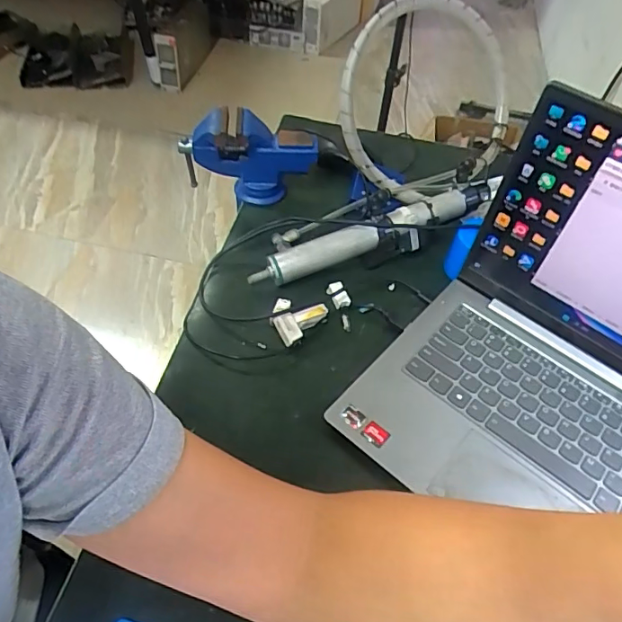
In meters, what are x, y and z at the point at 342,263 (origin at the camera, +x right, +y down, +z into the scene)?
(0.034, -0.050, 0.552)

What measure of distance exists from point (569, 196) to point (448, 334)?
0.158m

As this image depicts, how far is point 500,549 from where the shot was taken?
0.854 feet

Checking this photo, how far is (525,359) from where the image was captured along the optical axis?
0.486 meters

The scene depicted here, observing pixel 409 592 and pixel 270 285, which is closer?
pixel 409 592

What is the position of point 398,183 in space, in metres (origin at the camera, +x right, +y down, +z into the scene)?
(0.099, -0.143, 0.586)

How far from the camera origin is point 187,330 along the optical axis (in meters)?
0.495

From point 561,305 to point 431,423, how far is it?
173mm

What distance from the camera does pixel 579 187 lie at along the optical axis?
16.30 inches

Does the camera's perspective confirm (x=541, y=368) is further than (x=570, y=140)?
Yes

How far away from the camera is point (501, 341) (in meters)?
0.497

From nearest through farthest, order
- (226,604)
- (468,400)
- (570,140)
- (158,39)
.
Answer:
(226,604) → (570,140) → (468,400) → (158,39)

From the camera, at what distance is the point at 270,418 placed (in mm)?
442

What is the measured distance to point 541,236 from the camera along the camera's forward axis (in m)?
0.459

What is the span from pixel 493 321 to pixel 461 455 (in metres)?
0.156

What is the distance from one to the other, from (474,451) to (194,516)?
0.794ft

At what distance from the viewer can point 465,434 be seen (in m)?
0.431

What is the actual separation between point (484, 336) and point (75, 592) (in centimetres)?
39.2

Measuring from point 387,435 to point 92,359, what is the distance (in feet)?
0.831

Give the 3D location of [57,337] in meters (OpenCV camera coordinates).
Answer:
(-0.119, 0.012, 0.244)

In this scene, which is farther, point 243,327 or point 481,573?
point 243,327

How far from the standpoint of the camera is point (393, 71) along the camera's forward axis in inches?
56.38

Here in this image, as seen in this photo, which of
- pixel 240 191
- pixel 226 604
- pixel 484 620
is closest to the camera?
pixel 484 620
